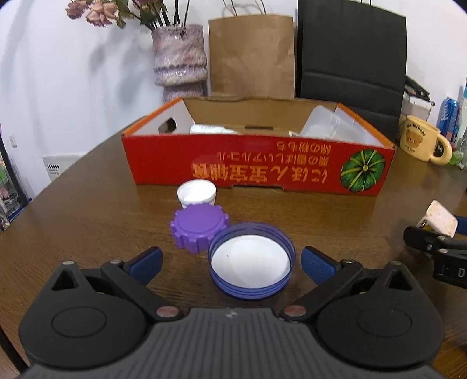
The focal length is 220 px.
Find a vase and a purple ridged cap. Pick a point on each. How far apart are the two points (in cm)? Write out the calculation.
Vase: pixel (180, 61), depth ≈ 40.7 cm
Purple ridged cap: pixel (195, 225), depth ≈ 18.6 cm
Gap in the image plane ≈ 33.1 cm
Depth gap = 40.7 − 18.6 = 22.1 cm
Straight-line distance = √(gap in the image plane² + depth gap²) = √(33.1² + 22.1²) = 39.8 cm
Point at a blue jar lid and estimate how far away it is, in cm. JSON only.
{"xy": [252, 257], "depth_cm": 17.3}
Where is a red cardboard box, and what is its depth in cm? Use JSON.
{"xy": [261, 155], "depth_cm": 22.7}
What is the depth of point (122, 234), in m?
0.200
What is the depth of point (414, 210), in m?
0.217
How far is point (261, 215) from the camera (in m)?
0.222
